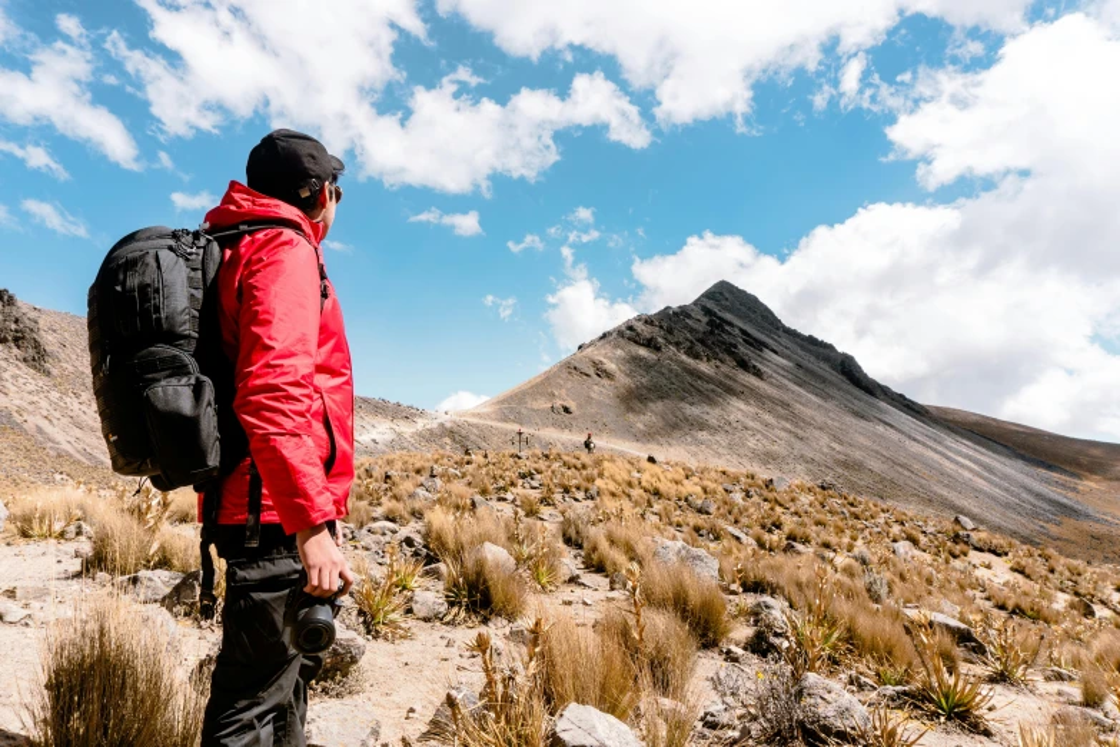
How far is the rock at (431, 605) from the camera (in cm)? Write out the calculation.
Endpoints: (409, 605), (448, 605)
Actual size ≈ 37.2 cm
Size in pixels = 448 − 409 = 39 px
Focal length ≈ 530 px
Distance = focal length × actual size ÷ size in pixels = 530 × 37.2 ÷ 39 = 505.5 cm
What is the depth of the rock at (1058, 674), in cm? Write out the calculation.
Endpoints: (1042, 675), (1078, 676)
Actual size ≈ 35.4 cm
Size in pixels = √((1078 − 1042)² + (676 − 675)²) = 36 px
Distance = focal length × actual size ÷ size in pixels = 530 × 35.4 ÷ 36 = 521.2 cm
